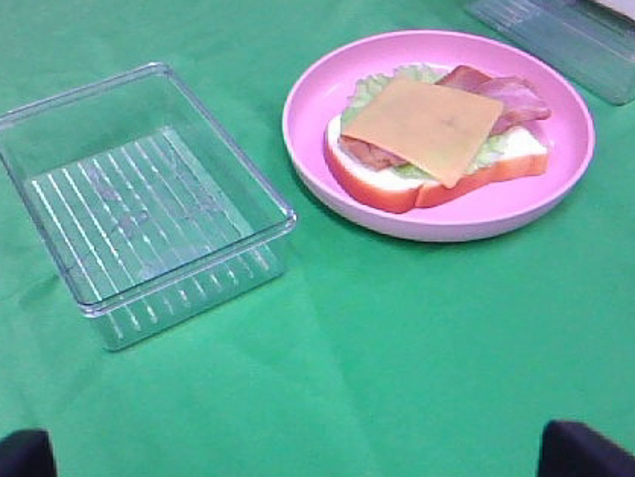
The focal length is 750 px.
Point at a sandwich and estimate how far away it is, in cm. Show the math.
Position in the image: (423, 135)
Edges: (327, 163), (543, 99)
Size in the image = √((543 − 327)² + (163 − 99)²) = 225 px
True size ≈ 15.9 cm
Distance from the camera = focal length × true size ÷ size in the image = 750 × 15.9 ÷ 225 = 53.0 cm
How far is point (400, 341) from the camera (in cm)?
43.5
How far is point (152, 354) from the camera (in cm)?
43.2
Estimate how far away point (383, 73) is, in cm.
57.6
